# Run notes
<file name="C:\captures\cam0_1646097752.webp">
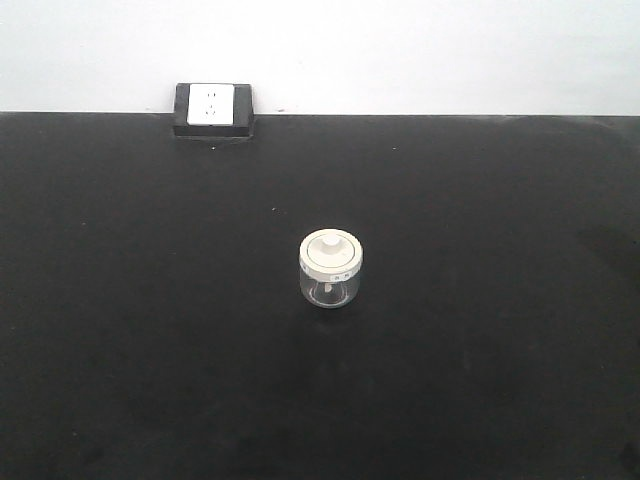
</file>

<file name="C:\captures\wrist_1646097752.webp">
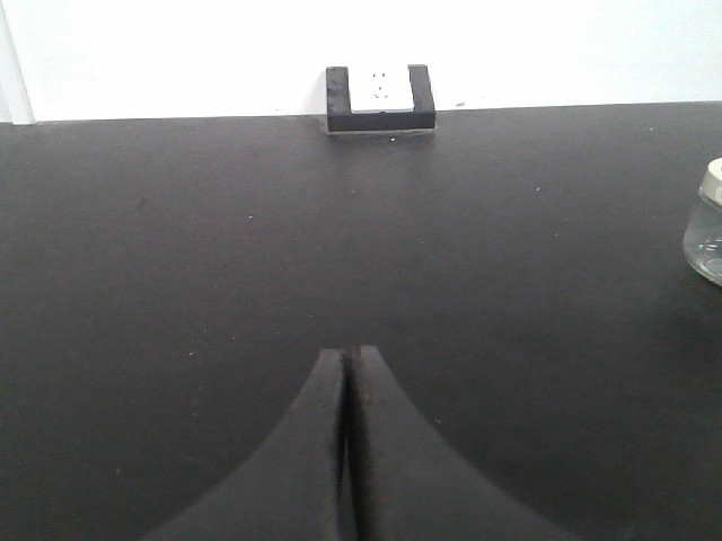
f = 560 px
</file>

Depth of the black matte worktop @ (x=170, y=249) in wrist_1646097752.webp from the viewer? 46.9 cm
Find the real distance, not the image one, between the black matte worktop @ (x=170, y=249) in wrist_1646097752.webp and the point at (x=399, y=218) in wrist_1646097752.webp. 20.6 cm
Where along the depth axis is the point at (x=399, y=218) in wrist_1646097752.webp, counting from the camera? 51.7 cm
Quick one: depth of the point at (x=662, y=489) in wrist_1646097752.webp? 26.2 cm
